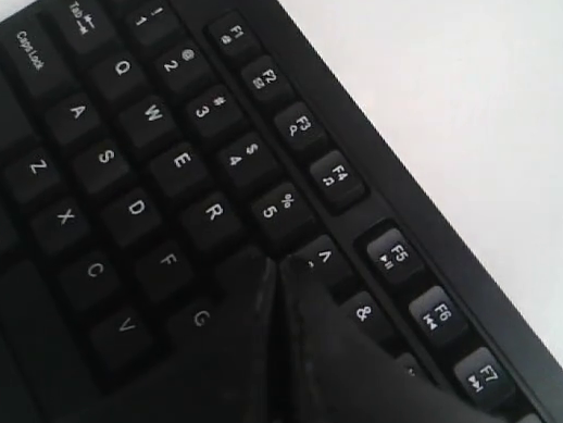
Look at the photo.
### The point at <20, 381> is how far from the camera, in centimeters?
~15.7cm

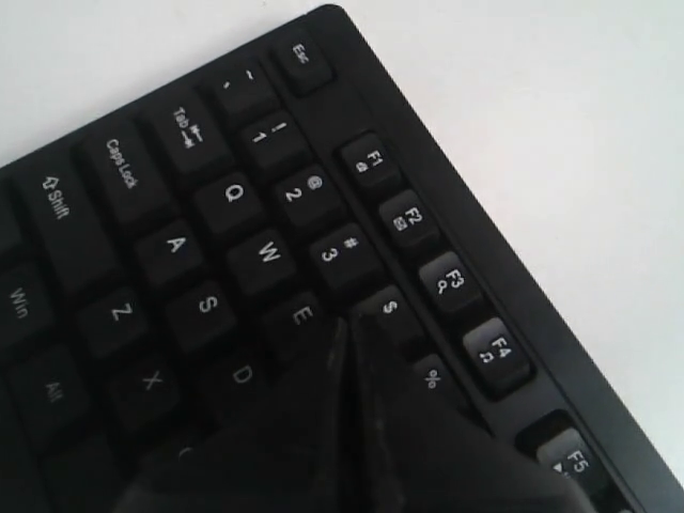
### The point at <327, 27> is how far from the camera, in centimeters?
~15.7cm

